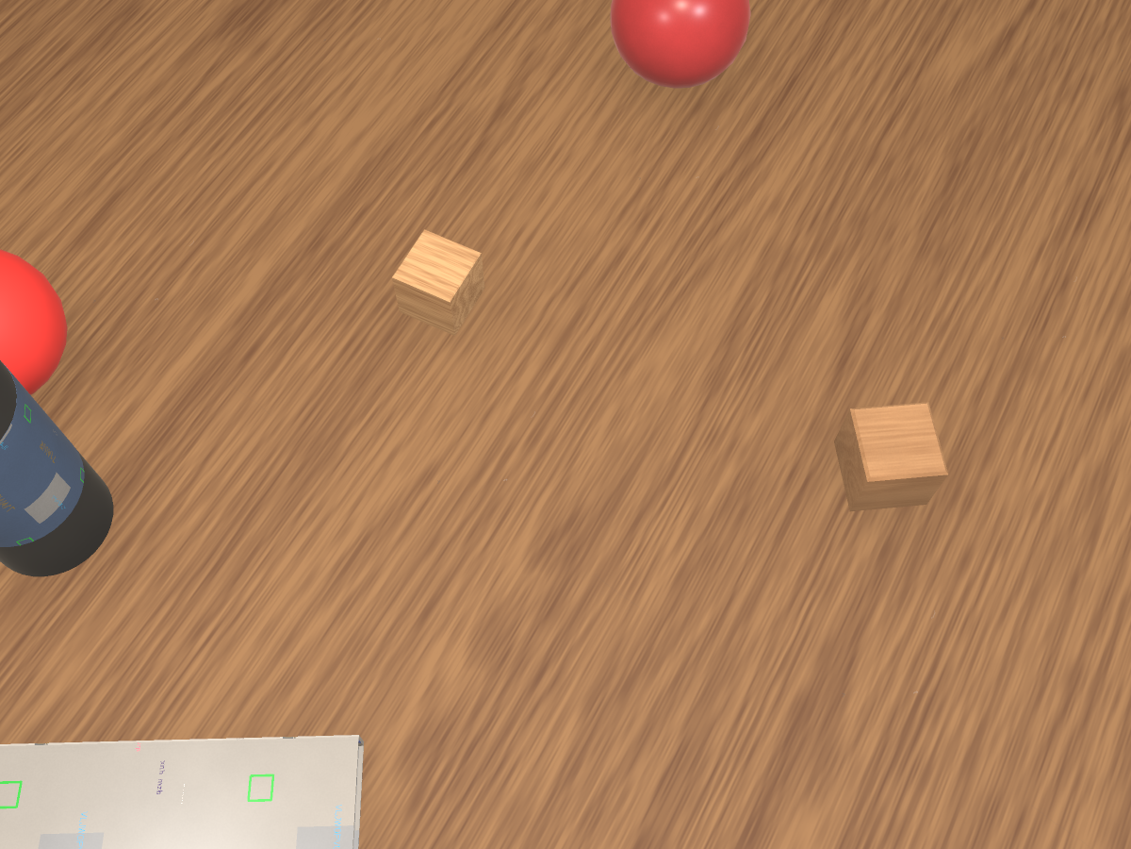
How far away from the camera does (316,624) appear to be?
1.788ft

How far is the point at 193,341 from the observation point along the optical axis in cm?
61.5

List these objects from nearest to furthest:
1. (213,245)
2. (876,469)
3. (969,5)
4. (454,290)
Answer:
1. (876,469)
2. (454,290)
3. (213,245)
4. (969,5)

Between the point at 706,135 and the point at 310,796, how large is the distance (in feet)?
1.399

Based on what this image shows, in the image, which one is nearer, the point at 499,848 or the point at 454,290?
the point at 499,848

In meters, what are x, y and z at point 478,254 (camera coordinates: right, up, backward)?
(-0.045, 0.089, -0.600)

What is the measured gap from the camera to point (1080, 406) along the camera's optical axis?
23.68 inches

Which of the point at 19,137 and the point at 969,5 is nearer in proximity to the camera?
the point at 19,137

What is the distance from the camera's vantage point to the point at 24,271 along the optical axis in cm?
56.2

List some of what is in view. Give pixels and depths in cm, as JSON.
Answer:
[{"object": "block", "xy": [890, 457], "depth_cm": 54.4}]

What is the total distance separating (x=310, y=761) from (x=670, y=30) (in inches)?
16.77

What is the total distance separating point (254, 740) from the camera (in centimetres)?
50.5

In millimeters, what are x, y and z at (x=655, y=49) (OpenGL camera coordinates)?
(51, 211, -649)

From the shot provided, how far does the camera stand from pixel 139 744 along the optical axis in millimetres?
504

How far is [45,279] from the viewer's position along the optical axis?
0.578 m

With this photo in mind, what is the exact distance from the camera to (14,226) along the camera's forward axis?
0.648 metres

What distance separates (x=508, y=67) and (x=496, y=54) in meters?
0.013

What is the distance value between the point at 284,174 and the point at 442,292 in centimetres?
14.8
